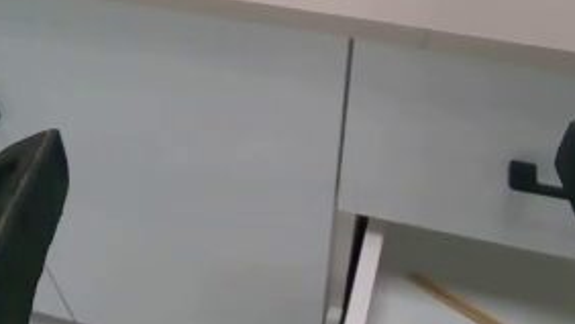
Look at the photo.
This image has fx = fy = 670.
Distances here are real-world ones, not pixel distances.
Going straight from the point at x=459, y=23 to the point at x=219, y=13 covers 150 millimetres.
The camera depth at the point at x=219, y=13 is 428 millimetres.
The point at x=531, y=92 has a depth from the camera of 427 millimetres.
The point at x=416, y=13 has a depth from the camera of 409 millimetres.
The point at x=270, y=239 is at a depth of 634 millimetres.
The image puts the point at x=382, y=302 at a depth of 713 millimetres.
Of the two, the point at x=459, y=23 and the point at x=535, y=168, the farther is the point at x=535, y=168.
